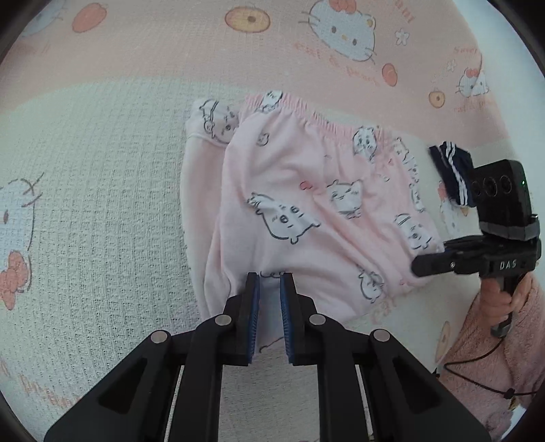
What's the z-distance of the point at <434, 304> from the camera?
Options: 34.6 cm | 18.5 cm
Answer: 18.5 cm
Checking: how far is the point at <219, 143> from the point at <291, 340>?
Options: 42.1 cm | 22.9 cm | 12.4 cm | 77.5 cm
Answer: 12.4 cm
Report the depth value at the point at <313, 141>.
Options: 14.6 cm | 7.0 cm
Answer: 14.6 cm
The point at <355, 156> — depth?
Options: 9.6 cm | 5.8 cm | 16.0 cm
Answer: 16.0 cm
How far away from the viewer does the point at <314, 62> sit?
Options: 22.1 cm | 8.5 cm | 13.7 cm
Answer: 22.1 cm
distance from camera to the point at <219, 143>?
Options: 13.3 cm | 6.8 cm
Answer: 13.3 cm
